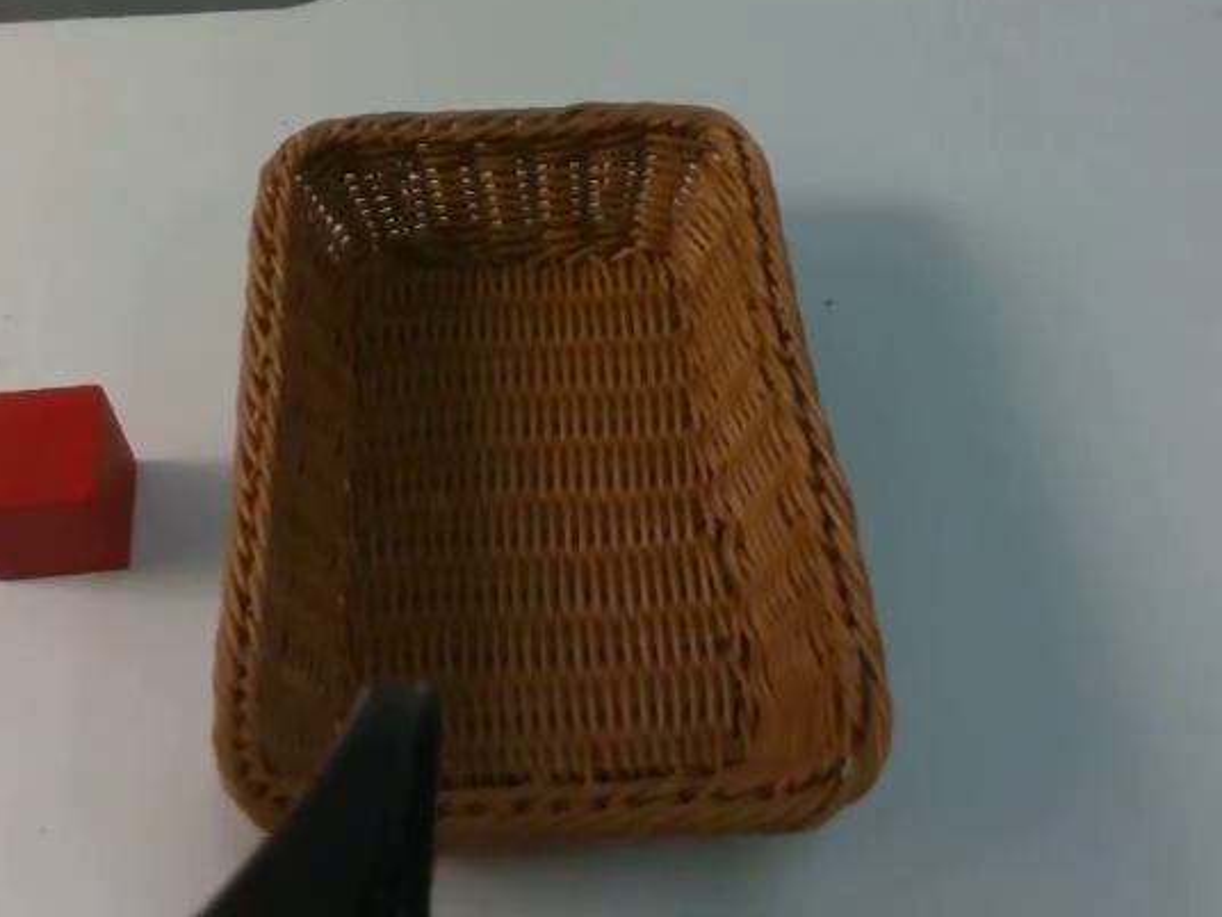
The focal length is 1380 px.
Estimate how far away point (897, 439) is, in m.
0.54
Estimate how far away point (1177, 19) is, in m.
0.67
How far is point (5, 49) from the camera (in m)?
0.69
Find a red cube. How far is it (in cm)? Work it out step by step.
Pixel: (44, 480)
Opposite edges: (34, 391), (49, 575)
Apparent size = √((49 - 34)² + (575 - 391)²) = 185 px
Physical size ≈ 6.8 cm
Depth = focal length × physical size / apparent size = 1380 × 6.8 / 185 = 50.7 cm
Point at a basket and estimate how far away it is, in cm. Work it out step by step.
Pixel: (254, 509)
Opposite edges: (232, 488), (838, 465)
Apparent size = √((838 - 232)² + (488 - 465)²) = 606 px
Physical size ≈ 20.0 cm
Depth = focal length × physical size / apparent size = 1380 × 20.0 / 606 = 45.5 cm
